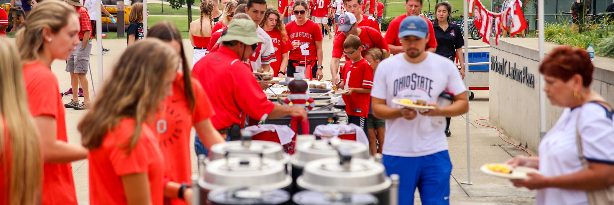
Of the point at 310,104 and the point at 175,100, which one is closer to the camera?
the point at 175,100

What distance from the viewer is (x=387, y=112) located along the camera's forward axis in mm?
3697

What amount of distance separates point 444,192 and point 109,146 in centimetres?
253

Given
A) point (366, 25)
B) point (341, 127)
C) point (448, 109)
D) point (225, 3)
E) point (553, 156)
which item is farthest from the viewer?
point (225, 3)

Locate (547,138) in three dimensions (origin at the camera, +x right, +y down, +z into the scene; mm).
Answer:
(1265, 189, 2787)

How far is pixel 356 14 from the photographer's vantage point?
7.91 metres

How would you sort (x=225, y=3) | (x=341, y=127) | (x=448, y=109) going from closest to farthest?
(x=448, y=109), (x=341, y=127), (x=225, y=3)

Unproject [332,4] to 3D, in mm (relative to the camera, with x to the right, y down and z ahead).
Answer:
(1195, -4521, 24578)

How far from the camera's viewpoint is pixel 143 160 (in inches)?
85.2

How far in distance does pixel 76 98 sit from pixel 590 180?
360 inches

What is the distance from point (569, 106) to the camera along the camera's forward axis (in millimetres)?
2604

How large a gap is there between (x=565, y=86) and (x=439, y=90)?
1.18 meters

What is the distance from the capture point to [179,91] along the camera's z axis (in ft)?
9.35

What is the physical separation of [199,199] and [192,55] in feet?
49.6

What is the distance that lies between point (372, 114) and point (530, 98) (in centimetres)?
233

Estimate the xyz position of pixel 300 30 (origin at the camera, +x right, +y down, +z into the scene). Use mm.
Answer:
(-110, -1145, 8445)

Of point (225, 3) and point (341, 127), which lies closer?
point (341, 127)

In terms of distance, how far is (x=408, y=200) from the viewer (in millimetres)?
3838

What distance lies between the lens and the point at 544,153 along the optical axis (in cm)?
274

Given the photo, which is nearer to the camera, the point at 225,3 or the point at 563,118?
the point at 563,118

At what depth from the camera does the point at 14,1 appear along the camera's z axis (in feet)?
67.9

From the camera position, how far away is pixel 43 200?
2.65 metres

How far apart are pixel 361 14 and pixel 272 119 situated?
13.5 ft
